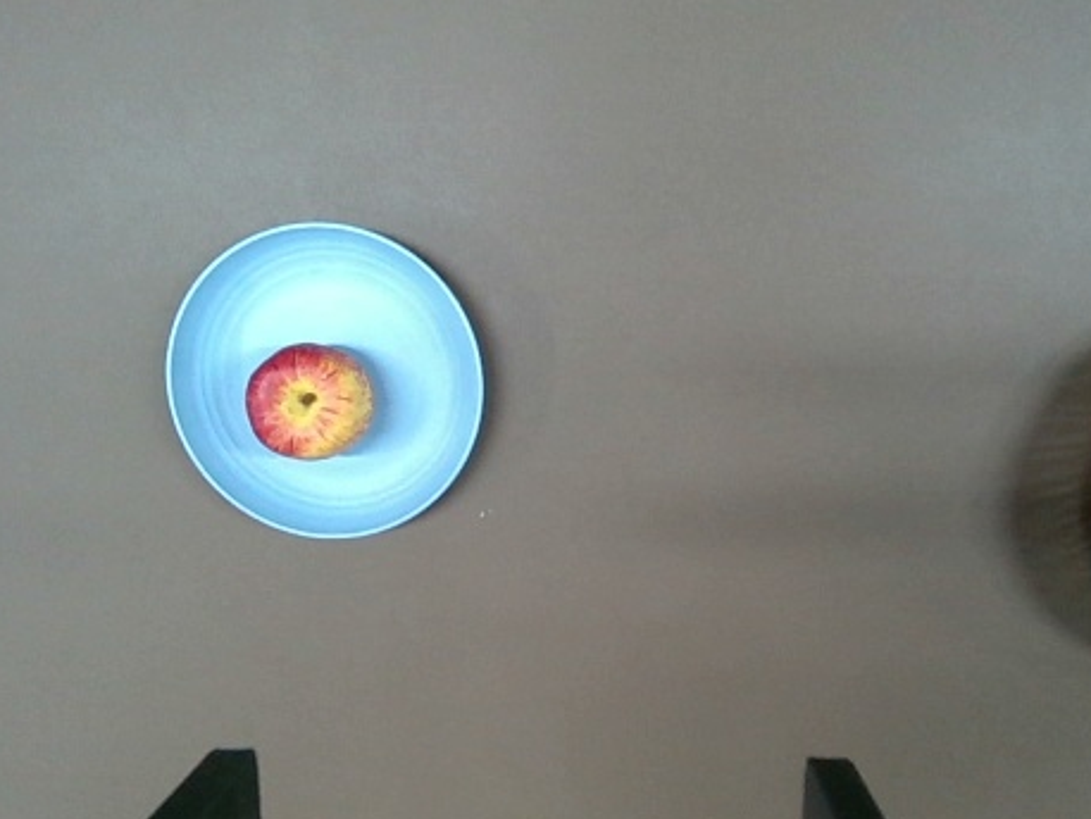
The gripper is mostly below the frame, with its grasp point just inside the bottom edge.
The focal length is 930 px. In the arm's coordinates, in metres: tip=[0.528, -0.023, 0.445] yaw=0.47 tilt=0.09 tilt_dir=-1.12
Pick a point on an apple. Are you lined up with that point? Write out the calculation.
Apple: at (310, 391)
Where the gripper would land: (576, 437)
Gap right in the picture ≈ -0.152 m
Gap up in the picture ≈ 0.040 m
Picture right, in the arm's axes = (cos(yaw), sin(yaw)) = (cos(0.47), sin(0.47)) = (0.892, 0.453)
Picture up, in the arm's axes = (-sin(yaw), cos(yaw)) = (-0.453, 0.892)
Move = gap right × picture right + gap up × picture up = -0.152 × (0.892, 0.453) + 0.040 × (-0.453, 0.892) = (-0.154, -0.033) m
Target = tip + move = (0.528, -0.023) + (-0.154, -0.033) = (0.374, -0.056) m
Distance to move = √((-0.154)² + (-0.033)²) = 0.157 m
Lined up (within 0.02 m)? 0.157 ≥ 0.02, so no
